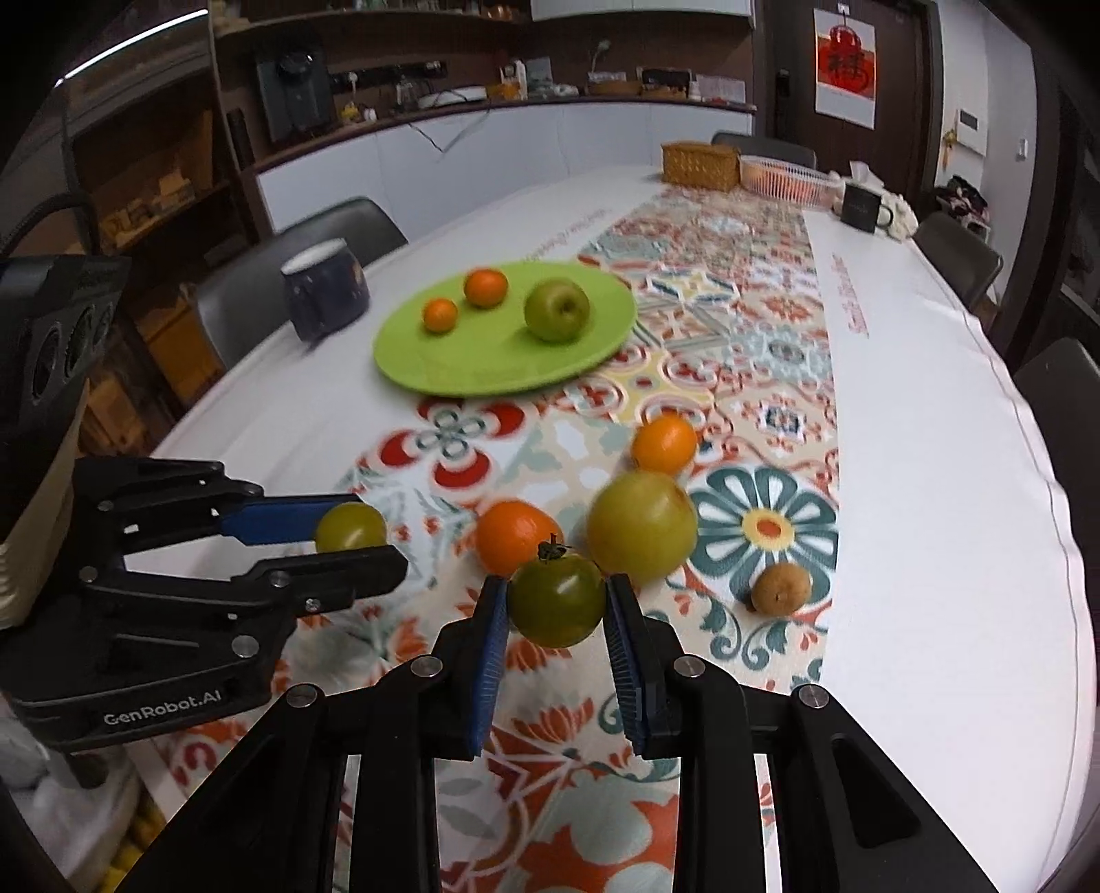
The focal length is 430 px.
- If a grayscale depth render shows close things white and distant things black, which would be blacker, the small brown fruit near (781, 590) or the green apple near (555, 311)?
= the green apple
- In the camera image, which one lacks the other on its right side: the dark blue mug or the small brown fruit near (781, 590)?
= the small brown fruit
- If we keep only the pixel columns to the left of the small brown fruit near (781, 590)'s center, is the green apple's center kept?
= yes
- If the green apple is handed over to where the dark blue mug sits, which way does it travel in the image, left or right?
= left
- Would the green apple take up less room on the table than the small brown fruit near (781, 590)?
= no
